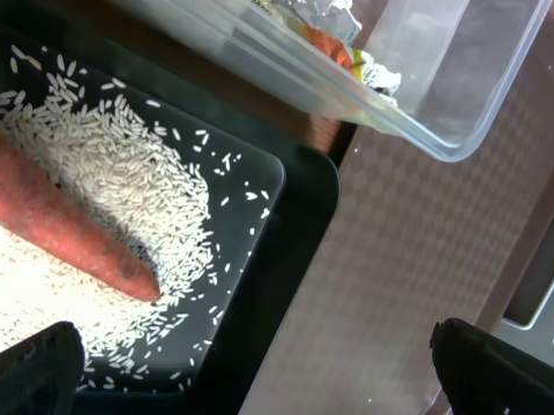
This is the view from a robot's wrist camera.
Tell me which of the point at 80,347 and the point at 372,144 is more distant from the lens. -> the point at 372,144
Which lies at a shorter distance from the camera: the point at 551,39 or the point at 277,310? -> the point at 277,310
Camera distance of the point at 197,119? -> 192 mm
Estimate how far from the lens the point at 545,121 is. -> 367 mm
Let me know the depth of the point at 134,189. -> 184 mm
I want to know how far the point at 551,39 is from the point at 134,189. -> 348 mm
